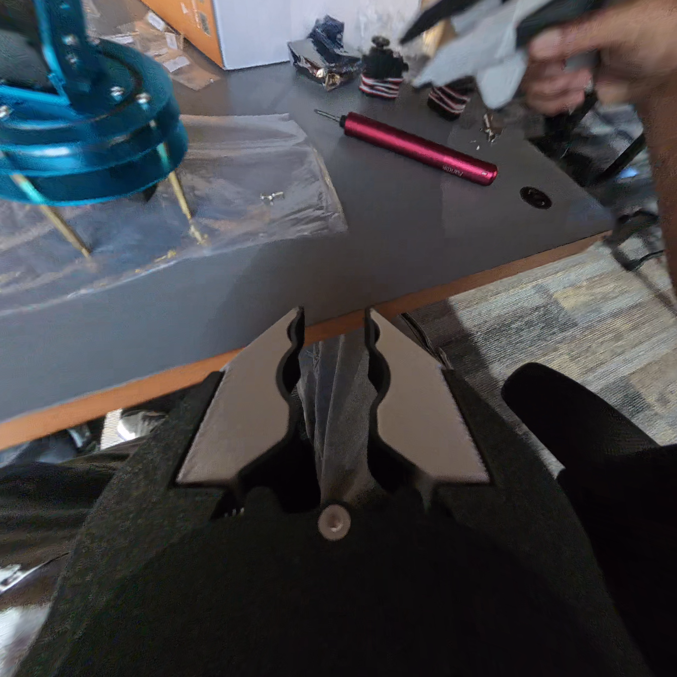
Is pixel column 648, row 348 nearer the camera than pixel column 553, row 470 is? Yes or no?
No

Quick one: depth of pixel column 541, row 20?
17.4 cm

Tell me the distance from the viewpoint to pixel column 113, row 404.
16.8 cm

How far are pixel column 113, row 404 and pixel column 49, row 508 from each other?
21.7 cm

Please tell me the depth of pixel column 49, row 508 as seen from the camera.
27.2 cm

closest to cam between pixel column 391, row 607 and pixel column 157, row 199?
Pixel column 391, row 607

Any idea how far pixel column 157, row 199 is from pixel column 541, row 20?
28.4 cm

